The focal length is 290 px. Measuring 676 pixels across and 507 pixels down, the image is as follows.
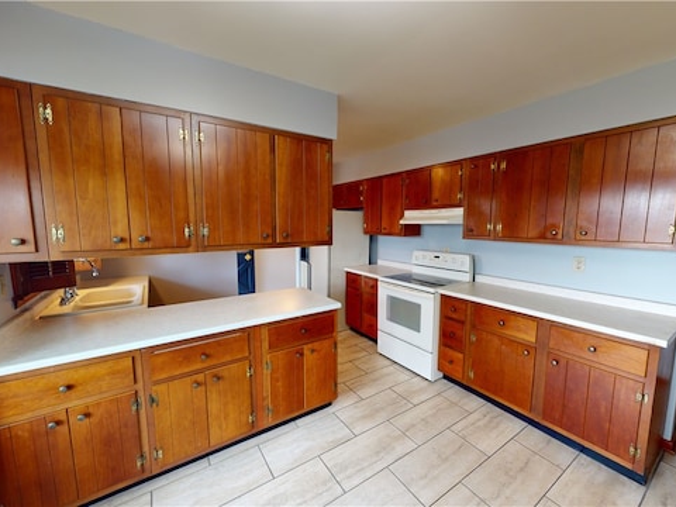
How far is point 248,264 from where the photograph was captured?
13.8 ft

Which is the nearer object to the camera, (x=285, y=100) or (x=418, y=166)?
(x=285, y=100)

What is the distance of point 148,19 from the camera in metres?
1.42

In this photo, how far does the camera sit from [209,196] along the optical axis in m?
1.84

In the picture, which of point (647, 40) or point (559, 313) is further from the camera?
point (559, 313)

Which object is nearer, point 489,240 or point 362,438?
point 362,438

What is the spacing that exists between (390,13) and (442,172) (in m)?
1.90

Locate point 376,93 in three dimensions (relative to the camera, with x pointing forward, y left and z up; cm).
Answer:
(222, -30, 122)

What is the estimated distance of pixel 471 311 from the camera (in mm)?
2557

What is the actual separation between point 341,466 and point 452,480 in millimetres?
686

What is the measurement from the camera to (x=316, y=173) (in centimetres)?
224

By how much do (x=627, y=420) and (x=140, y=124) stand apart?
3323 millimetres

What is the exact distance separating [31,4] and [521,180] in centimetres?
320

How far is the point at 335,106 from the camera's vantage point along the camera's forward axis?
2.23 m

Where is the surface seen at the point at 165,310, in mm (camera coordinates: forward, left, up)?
(2110, 1259, -415)

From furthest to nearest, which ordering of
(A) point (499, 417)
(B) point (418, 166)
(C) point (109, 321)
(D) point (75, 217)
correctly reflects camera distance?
(B) point (418, 166), (A) point (499, 417), (C) point (109, 321), (D) point (75, 217)

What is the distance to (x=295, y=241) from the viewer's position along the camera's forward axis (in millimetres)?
2211

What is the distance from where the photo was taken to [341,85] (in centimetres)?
208

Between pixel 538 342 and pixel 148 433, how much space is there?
2.63 m

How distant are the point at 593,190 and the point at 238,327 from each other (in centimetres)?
264

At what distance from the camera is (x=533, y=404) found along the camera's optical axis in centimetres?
219

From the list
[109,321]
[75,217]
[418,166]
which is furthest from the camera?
[418,166]

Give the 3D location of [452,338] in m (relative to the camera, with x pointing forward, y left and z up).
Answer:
(2.72, -1.08, -0.80)
